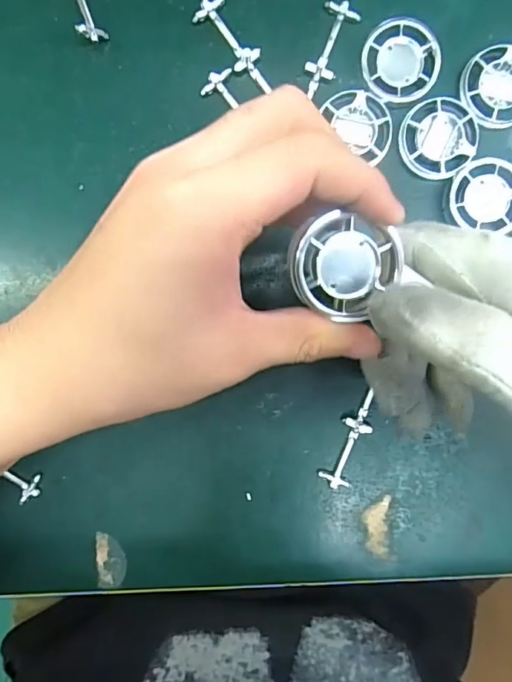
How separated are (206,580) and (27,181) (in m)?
0.23

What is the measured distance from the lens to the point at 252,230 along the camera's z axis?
0.15 m

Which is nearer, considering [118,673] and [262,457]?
[262,457]

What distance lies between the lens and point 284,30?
25.2 cm

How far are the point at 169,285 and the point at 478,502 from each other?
0.22 m

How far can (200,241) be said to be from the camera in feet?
0.46

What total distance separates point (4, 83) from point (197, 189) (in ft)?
0.60

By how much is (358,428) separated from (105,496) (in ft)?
0.46

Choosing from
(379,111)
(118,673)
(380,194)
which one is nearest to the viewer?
(380,194)

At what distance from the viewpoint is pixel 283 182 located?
14.2 cm

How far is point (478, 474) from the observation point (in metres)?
0.27

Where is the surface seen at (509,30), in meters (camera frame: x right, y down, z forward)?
(0.129, -0.158, 0.251)

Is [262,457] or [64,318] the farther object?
[262,457]

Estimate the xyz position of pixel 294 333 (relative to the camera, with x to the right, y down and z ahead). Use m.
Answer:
(0.014, -0.003, 0.173)

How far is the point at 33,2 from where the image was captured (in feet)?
0.81

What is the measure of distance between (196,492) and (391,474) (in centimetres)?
10.6

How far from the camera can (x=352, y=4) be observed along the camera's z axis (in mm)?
249

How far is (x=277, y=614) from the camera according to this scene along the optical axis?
0.35 m

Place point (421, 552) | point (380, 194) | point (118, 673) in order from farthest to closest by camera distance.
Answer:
1. point (118, 673)
2. point (421, 552)
3. point (380, 194)

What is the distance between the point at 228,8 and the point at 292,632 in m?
0.39

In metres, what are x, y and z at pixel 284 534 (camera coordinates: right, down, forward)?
(0.015, 0.105, 0.267)

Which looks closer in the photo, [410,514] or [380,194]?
[380,194]

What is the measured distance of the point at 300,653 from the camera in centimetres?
33.1
